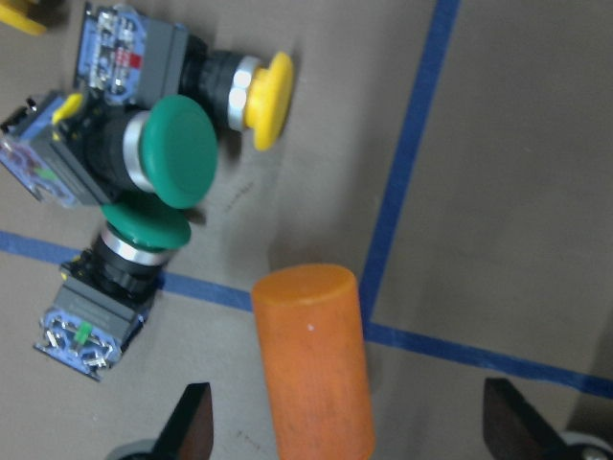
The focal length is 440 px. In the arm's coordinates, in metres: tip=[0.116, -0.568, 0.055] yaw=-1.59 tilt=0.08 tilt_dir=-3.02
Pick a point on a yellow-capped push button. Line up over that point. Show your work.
Yellow-capped push button: pixel (271, 86)
Going straight down, the gripper lands at: (339, 361)
Offset right in the image ≈ -0.024 m
Offset up in the image ≈ 0.110 m
Image right, in the arm's axes = (cos(yaw), sin(yaw)) = (cos(-1.59), sin(-1.59)) = (-0.019, -1.000)
Image up, in the arm's axes = (-sin(yaw), cos(yaw)) = (1.000, -0.019)
Move = offset right * image right + offset up * image up = -0.024 * (-0.019, -1.000) + 0.110 * (1.000, -0.019) = (0.110, 0.022) m
Goal = tip + move = (0.116, -0.568) + (0.110, 0.022) = (0.226, -0.546) m
Length of the move = sqrt(0.110^2 + 0.022^2) = 0.112 m
Lined up before the move (within 0.02 m)? 0.112 >= 0.02, so no
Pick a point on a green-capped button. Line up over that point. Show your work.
Green-capped button: pixel (177, 141)
Going straight down, the gripper lands at: (339, 361)
Offset right in the image ≈ -0.056 m
Offset up in the image ≈ 0.090 m
Image right, in the arm's axes = (cos(yaw), sin(yaw)) = (cos(-1.59), sin(-1.59)) = (-0.019, -1.000)
Image up, in the arm's axes = (-sin(yaw), cos(yaw)) = (1.000, -0.019)
Move = offset right * image right + offset up * image up = -0.056 * (-0.019, -1.000) + 0.090 * (1.000, -0.019) = (0.091, 0.054) m
Goal = tip + move = (0.116, -0.568) + (0.091, 0.054) = (0.207, -0.514) m
Length of the move = sqrt(0.091^2 + 0.054^2) = 0.106 m
Lined up before the move (within 0.02 m)? 0.106 >= 0.02, so no
